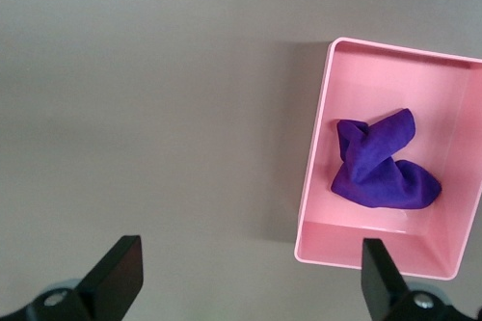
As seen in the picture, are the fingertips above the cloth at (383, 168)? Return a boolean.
False.
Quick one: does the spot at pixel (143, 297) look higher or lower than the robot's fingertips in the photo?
The spot at pixel (143, 297) is lower in the photo.
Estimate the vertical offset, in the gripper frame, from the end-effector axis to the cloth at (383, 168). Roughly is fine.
Move the gripper 74 mm down.
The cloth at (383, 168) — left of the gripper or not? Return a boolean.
False
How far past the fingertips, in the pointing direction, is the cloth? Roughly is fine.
That'd be 393 mm.
